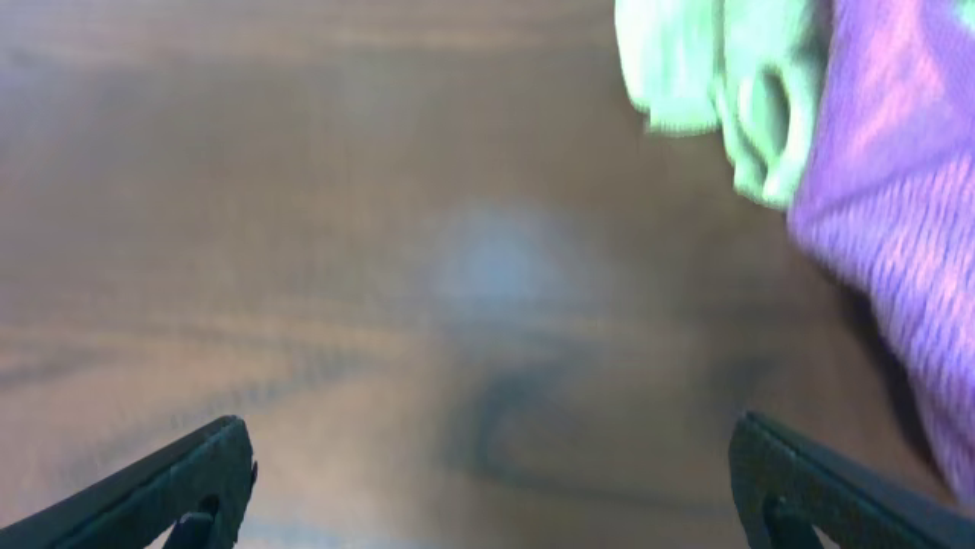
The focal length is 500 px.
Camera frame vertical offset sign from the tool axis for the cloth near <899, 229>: Up.
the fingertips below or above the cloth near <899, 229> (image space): Below.
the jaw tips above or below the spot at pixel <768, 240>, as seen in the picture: Below.
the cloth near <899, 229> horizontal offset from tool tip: Right 145 millimetres.
